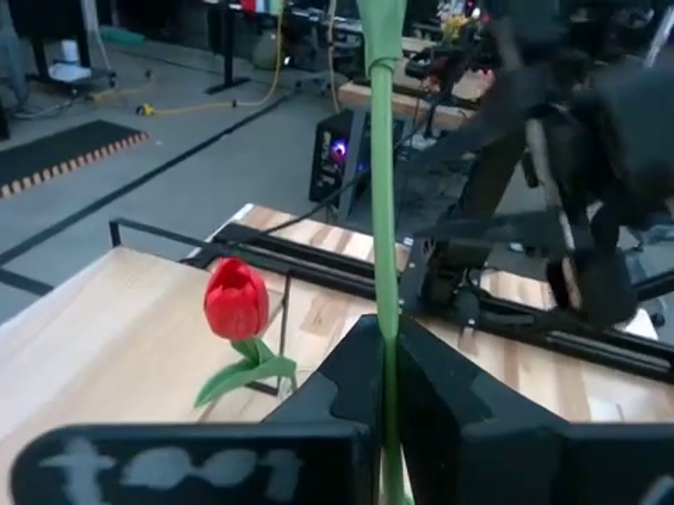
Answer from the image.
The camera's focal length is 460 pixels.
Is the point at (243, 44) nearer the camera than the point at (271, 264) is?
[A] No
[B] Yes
A
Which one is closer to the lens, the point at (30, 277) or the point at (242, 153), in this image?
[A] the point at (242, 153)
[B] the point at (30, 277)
B
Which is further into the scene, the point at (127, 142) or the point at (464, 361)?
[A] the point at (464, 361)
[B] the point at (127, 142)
B
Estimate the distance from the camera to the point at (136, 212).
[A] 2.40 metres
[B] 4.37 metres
A
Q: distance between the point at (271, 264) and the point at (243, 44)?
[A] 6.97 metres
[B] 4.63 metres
B
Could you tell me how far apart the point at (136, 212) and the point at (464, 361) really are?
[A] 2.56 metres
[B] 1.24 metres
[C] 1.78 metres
A
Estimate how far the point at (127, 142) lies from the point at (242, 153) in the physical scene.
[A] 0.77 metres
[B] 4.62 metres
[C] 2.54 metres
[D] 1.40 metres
A
